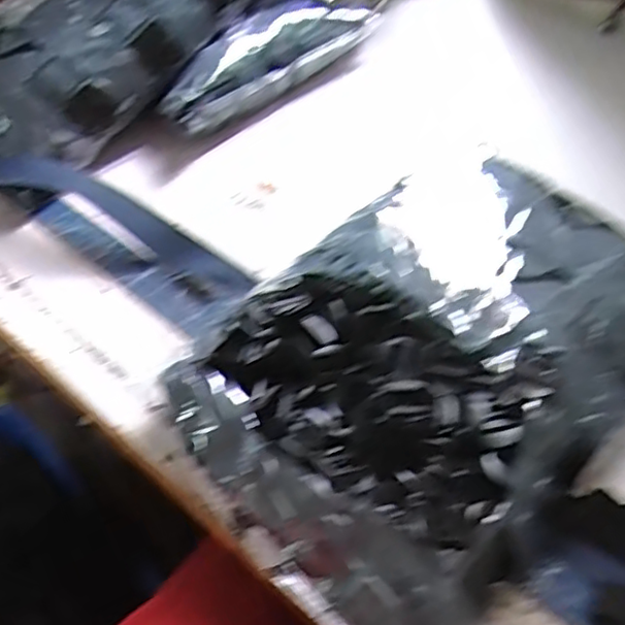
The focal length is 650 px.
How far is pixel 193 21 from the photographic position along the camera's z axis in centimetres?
65.5

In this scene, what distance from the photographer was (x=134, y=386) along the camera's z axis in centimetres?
46.2

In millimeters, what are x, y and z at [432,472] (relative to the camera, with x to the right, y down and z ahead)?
(74, 99, 397)

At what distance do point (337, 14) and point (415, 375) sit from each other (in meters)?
0.476

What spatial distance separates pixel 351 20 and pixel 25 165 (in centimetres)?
38.7

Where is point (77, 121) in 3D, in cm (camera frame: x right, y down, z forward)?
(-22.0, -17.9, 61.3)

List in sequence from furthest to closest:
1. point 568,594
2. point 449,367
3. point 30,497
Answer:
1. point 30,497
2. point 449,367
3. point 568,594

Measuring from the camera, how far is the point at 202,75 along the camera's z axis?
0.651 meters

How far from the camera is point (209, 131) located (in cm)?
66.1

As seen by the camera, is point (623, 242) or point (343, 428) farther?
point (623, 242)

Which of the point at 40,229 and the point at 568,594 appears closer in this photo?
the point at 568,594

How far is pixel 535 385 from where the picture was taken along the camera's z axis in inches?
15.99

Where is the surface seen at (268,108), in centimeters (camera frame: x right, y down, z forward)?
(-4.7, -21.8, 70.1)

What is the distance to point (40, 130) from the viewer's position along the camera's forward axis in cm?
61.1

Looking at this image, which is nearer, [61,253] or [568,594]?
[568,594]

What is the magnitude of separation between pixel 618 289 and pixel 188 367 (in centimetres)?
31.0

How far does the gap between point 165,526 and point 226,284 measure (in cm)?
38.7

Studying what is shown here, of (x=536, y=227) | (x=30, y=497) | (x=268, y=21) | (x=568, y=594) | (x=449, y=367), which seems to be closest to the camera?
(x=568, y=594)

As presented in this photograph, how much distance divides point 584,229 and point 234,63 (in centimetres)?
37.6

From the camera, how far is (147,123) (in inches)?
25.69

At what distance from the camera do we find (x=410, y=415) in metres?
0.422

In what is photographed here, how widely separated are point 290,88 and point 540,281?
381mm

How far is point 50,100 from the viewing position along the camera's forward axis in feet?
2.021
